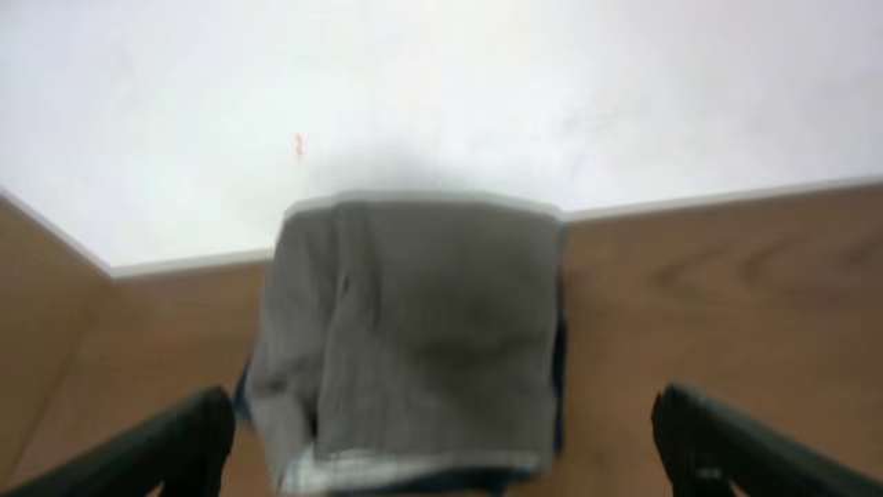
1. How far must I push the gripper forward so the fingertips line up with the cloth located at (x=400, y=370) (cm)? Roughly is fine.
23 centimeters
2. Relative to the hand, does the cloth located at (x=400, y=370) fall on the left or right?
left
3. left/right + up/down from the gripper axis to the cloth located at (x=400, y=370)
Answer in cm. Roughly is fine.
4 centimeters left, then 19 centimeters down
